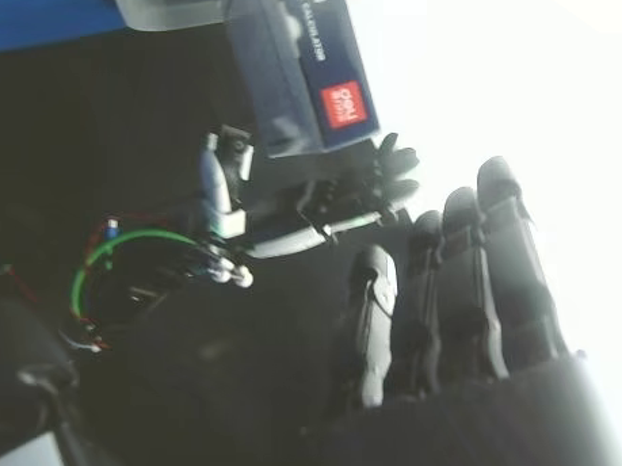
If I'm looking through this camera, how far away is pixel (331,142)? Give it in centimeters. 24.5
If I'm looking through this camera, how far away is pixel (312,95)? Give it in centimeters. 23.5
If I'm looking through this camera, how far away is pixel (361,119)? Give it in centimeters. 24.4
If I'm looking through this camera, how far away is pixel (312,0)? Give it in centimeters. 22.0
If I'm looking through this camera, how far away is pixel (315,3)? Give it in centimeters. 22.1
